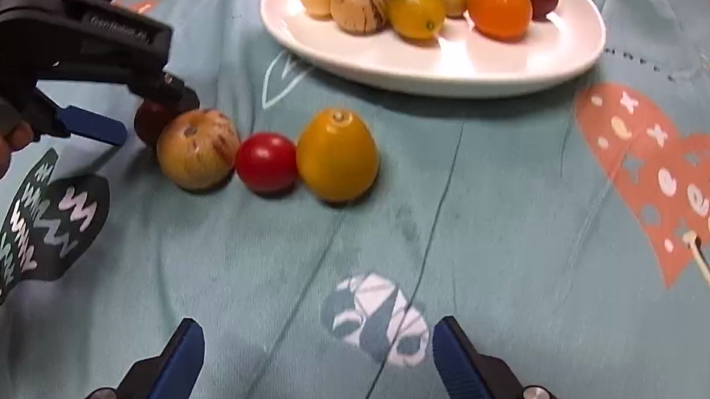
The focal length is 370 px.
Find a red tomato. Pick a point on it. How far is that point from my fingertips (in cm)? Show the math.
Where the fingertips would meet: at (324, 328), depth ≈ 12.9 cm
Red tomato: at (265, 161), depth ≈ 16.6 cm
Ahead = object depth - fingertip depth = 16.6 - 12.9 = 3.7 cm
Right of the fingertips ≈ -2.7 cm
Down from the fingertips ≈ -6.7 cm
Straight-line distance = √(ahead² + right² + down²) = √(3.7² + (-2.7)² + (-6.7)²) = 8.1 cm
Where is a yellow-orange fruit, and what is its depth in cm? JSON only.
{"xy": [336, 153], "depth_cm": 15.0}
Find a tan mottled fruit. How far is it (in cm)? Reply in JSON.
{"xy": [198, 147], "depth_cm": 17.4}
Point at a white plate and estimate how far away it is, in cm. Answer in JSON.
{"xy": [445, 61], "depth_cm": 20.1}
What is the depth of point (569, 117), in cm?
17.0
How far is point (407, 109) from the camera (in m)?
0.188
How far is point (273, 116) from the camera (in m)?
0.208
